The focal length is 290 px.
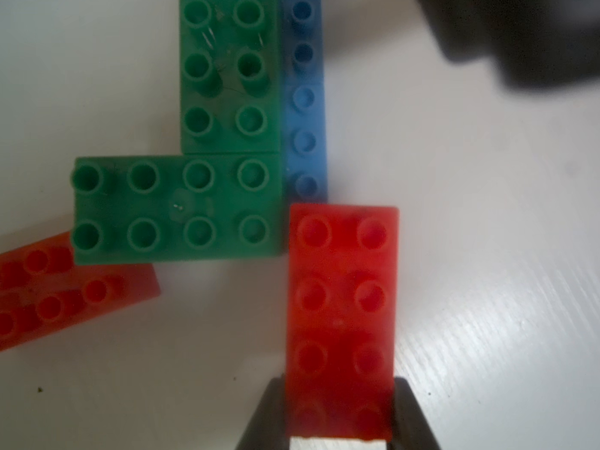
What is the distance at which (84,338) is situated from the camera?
0.442 ft

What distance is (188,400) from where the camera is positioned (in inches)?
5.11

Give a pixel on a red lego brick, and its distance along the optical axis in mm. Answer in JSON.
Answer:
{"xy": [342, 322], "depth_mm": 82}

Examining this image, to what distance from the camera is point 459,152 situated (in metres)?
0.127

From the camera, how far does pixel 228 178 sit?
95 mm

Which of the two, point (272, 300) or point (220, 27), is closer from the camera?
point (220, 27)

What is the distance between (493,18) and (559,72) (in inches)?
1.62

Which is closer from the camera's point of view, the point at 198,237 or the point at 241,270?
the point at 198,237

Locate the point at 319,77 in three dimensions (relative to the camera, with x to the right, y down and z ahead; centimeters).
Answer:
(0.9, -5.4, 11.4)

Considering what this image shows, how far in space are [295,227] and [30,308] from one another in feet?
0.343

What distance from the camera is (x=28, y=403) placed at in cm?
13.5

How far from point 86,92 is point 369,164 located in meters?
0.128

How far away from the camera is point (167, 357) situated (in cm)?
13.2

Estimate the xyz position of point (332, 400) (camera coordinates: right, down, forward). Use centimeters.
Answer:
(1.0, 4.7, 8.0)

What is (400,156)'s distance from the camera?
0.423ft

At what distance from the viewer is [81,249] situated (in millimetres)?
93

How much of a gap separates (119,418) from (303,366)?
9.9 centimetres
